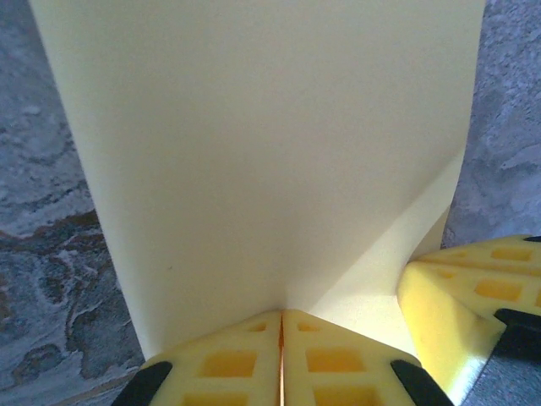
Tell me: the spot at (476, 195) or the spot at (370, 95), which is nearer the camera? the spot at (370, 95)
the depth at the spot at (15, 290)? about 6cm
I'd like the distance from the camera to the spot at (68, 236). about 6cm
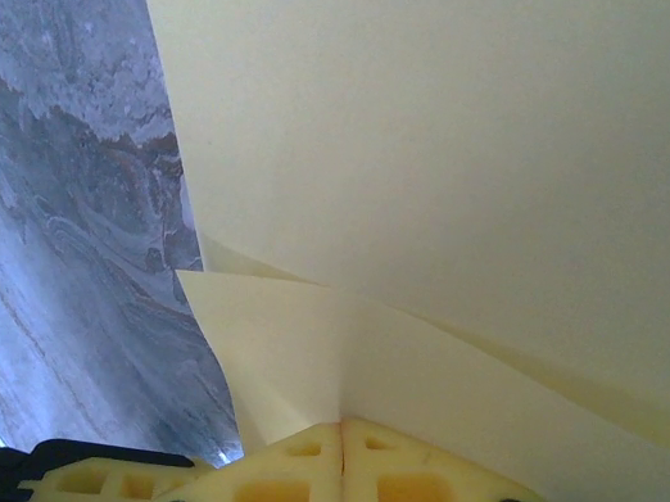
Tell me: the spot at (73, 16) or the spot at (338, 229), which is nearer the camera? the spot at (338, 229)
the depth at the spot at (456, 181)? about 6cm
I'd like the distance from the camera to the spot at (0, 136). about 17cm
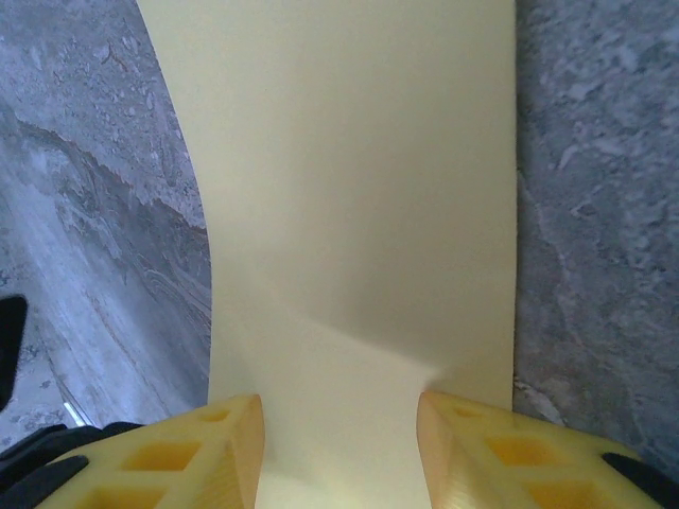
the depth at the spot at (352, 239)? about 9cm
I'd like the distance from the camera to the spot at (424, 427). about 9cm
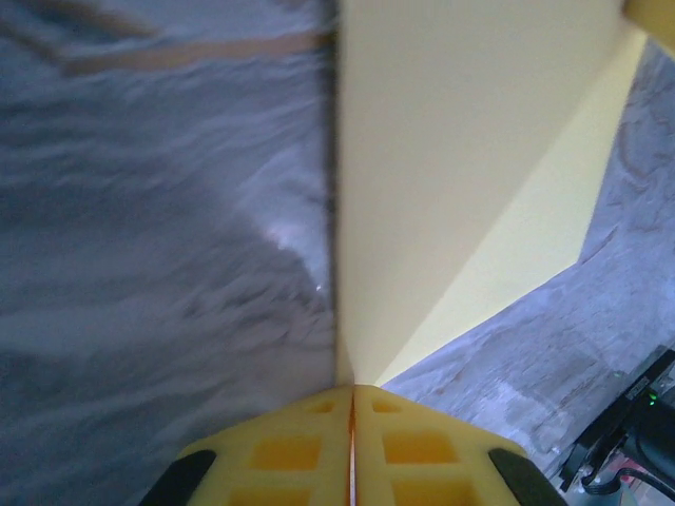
the depth at the spot at (317, 350)? about 8cm
I'd like the distance from the camera to the spot at (499, 451). about 6cm
